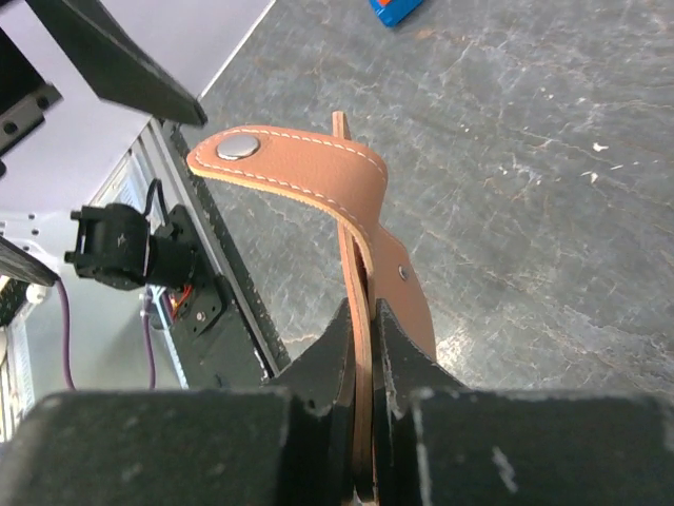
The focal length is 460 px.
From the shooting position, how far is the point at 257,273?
551 mm

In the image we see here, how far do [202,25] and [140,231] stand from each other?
0.36 m

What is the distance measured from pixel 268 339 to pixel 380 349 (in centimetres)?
43.9

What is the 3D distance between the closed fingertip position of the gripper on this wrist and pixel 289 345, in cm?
36.1

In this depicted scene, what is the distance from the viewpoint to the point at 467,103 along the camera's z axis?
16.84 inches

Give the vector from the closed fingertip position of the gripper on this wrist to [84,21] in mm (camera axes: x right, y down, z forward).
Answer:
(-114, -114, 47)

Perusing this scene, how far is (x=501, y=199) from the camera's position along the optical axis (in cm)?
38.5

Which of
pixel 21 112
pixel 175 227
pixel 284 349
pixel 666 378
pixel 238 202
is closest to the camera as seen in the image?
pixel 21 112

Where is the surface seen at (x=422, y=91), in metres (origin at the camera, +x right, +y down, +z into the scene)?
(0.089, -0.166, 0.462)

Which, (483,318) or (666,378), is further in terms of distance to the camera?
(483,318)

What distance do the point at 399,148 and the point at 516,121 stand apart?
0.12 metres

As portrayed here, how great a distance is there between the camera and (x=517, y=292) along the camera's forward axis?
35.9 centimetres

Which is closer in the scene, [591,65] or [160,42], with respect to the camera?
[591,65]

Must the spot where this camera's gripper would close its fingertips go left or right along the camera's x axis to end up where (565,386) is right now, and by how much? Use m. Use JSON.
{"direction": "right", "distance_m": 0.159}

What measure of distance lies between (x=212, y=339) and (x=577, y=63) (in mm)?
485

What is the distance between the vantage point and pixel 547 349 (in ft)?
1.10

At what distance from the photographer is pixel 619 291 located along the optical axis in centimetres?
31.5

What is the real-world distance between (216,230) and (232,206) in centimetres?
4.0

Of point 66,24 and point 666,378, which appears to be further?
point 666,378

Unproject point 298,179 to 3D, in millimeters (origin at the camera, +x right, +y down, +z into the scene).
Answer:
(-9, -18, 116)

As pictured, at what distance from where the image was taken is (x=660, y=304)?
0.977ft

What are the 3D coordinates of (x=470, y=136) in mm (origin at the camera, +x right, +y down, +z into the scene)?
(125, -109, 418)

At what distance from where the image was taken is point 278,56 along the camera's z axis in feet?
2.04

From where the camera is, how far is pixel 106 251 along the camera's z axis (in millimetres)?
507

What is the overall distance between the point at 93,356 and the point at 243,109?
0.45 m

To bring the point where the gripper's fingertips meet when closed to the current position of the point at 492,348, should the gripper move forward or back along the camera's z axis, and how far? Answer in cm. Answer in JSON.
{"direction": "forward", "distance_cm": 21.3}

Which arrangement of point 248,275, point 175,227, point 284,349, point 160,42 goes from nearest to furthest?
1. point 284,349
2. point 248,275
3. point 175,227
4. point 160,42
